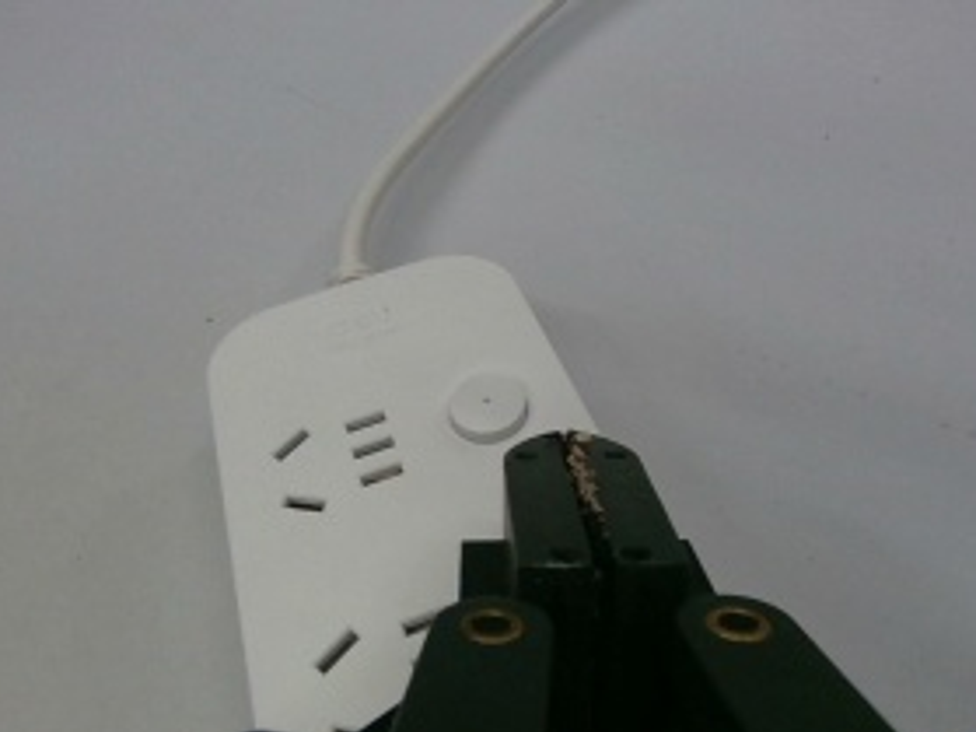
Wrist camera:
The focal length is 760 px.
From this photo, how wide is the round button located at (488, 411)? (in m) Number only.
=> 0.014
Say the depth of the power strip located at (334, 509). (in m) Number only.
=> 0.132
